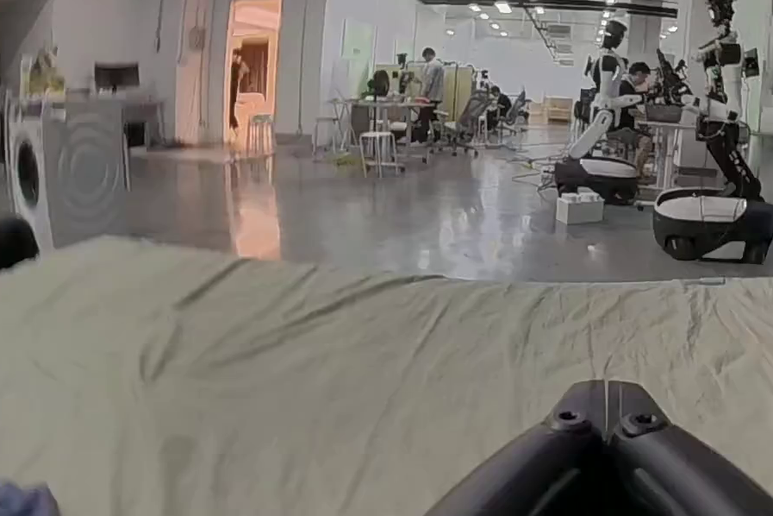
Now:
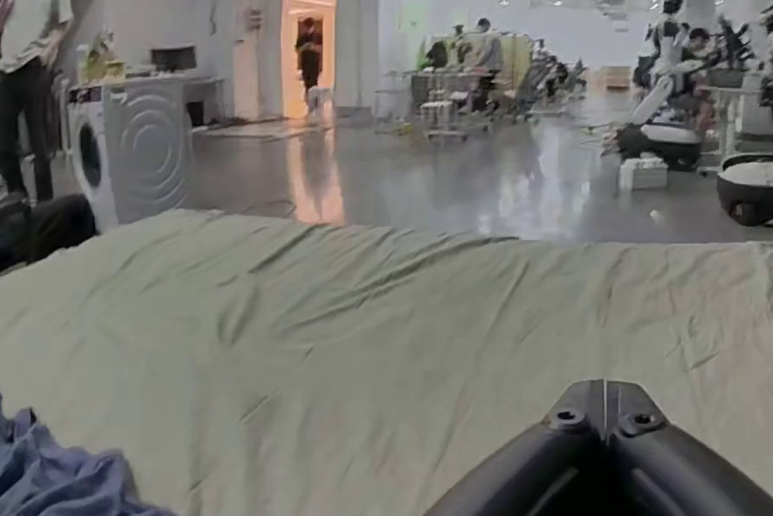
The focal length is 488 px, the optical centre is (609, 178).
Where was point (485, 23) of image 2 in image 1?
[429, 53]
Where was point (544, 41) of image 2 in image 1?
[487, 73]
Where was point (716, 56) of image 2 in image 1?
[655, 91]
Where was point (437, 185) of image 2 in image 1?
[374, 216]
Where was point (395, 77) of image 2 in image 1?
[336, 105]
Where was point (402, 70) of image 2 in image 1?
[344, 98]
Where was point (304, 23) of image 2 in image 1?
[248, 46]
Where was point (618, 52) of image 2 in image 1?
[561, 84]
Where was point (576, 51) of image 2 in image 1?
[519, 83]
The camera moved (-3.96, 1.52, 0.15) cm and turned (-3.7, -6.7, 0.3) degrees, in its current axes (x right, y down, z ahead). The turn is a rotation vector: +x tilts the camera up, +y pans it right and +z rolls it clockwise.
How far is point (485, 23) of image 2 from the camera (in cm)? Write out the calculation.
Same point in image 1: (429, 53)
Lens distortion: too large to triangulate
Depth by eye ≈ 686.1 cm
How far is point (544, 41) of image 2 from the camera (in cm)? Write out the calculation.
Same point in image 1: (487, 73)
Lens distortion: small
Corrected for the turn = (487, 73) rotated by (3.7, 6.7, -0.3) degrees = (544, 43)
Disparity in y = 43 − 41 = 2 px, too small to triangulate
Depth by eye ≈ 689.5 cm
